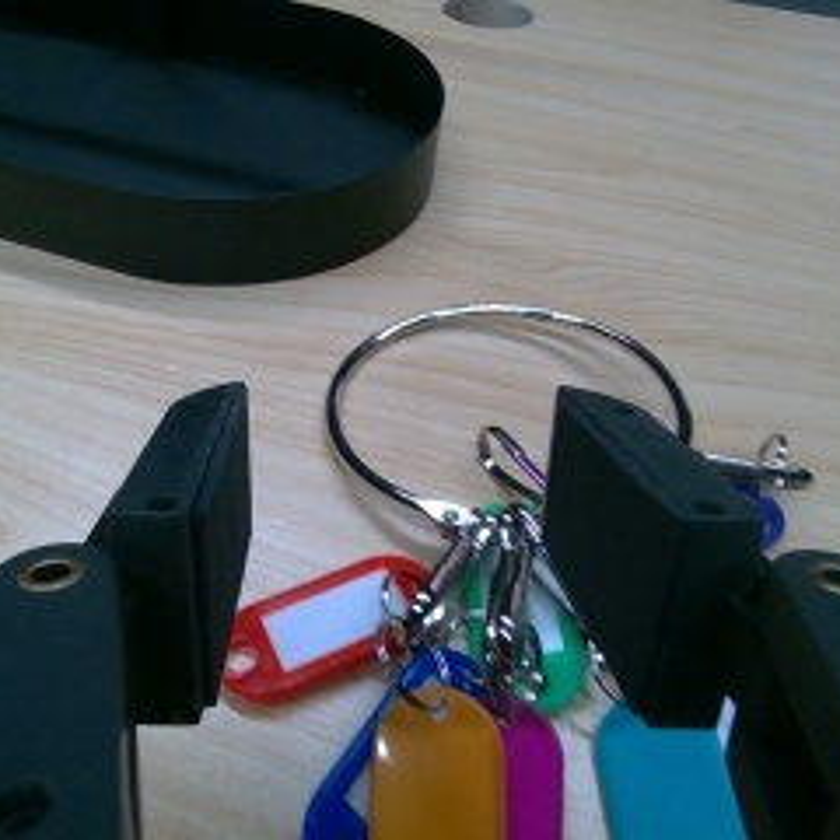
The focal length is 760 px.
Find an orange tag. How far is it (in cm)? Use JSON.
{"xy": [439, 747], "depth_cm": 12.4}
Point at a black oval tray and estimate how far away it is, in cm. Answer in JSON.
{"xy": [194, 145], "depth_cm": 29.3}
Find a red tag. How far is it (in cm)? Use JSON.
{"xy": [306, 631], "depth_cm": 15.1}
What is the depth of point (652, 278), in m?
0.248
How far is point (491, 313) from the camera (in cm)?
23.1
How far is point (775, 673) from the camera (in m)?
0.065
